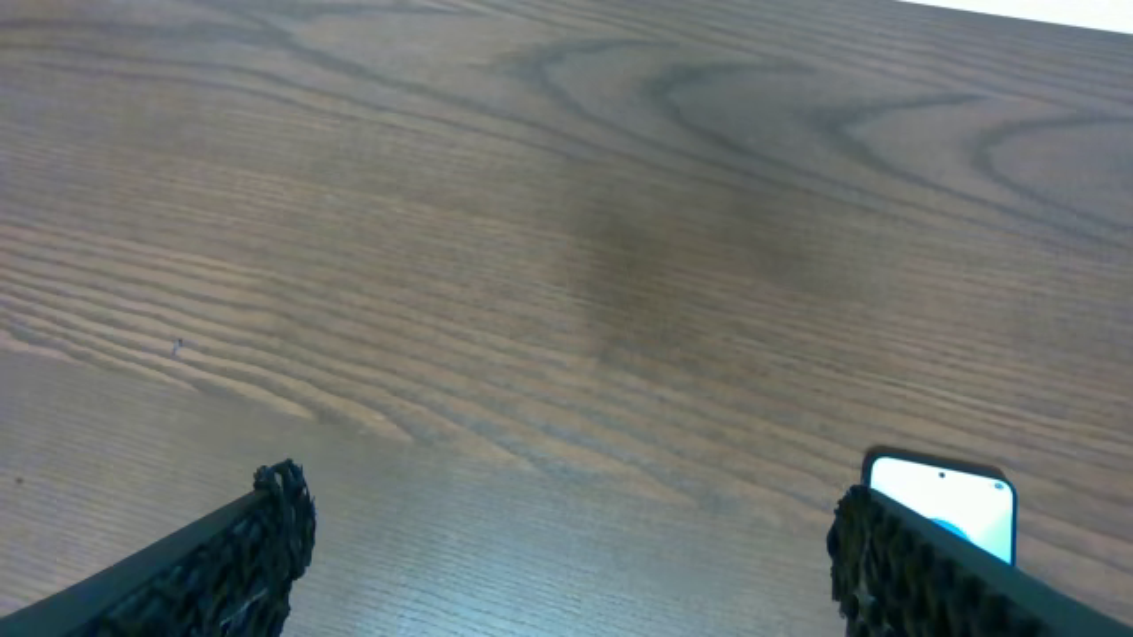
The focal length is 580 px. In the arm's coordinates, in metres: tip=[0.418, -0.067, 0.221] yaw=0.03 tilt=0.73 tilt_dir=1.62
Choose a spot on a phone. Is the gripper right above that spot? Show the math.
Phone: at (958, 492)
Where the gripper would land: (574, 494)
Error right in the picture ≈ 0.200 m
Error up in the picture ≈ 0.001 m
Picture right, in the arm's axes = (cos(yaw), sin(yaw)) = (cos(0.03), sin(0.03)) = (1.000, 0.030)
Picture up, in the arm's axes = (-sin(yaw), cos(yaw)) = (-0.030, 1.000)
Move = error right × picture right + error up × picture up = 0.200 × (1.000, 0.030) + 0.001 × (-0.030, 1.000) = (0.200, 0.007) m
Goal = tip + move = (0.418, -0.067) + (0.200, 0.007) = (0.618, -0.060) m
Distance to move = √(0.200² + 0.007²) = 0.200 m
Lined up (within 0.02 m)? 0.200 ≥ 0.02, so no
